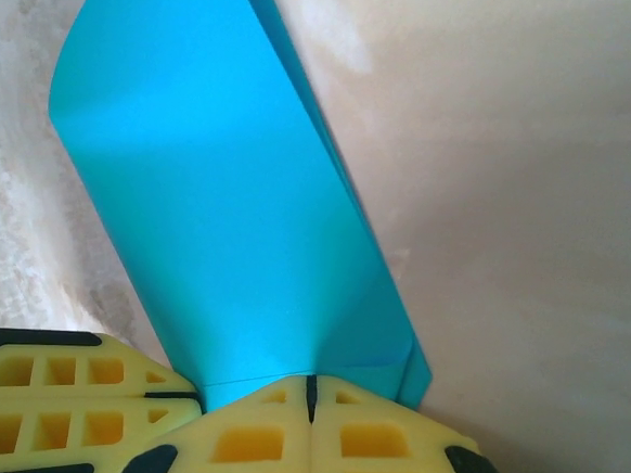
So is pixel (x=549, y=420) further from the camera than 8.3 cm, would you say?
nope

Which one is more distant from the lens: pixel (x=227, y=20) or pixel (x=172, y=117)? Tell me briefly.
Probably pixel (x=172, y=117).

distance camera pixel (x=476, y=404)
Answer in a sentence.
The depth is 7.0 cm.

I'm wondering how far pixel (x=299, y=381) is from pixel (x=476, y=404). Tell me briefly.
Around 3.4 cm.

